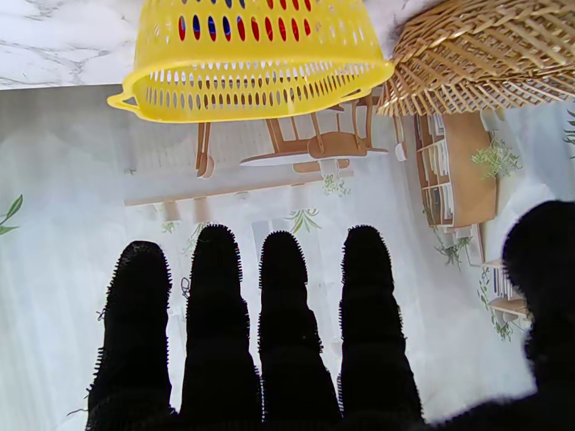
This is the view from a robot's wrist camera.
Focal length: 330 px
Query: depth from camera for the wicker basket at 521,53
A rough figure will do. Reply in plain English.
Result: Roughly 23 cm.
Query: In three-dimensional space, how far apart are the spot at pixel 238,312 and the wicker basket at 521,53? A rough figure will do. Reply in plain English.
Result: Just about 27 cm.
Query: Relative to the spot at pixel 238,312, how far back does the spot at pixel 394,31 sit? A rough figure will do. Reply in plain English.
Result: Roughly 21 cm farther from the camera.
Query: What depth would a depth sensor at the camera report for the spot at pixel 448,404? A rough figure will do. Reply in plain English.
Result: Roughly 89 cm from the viewpoint.
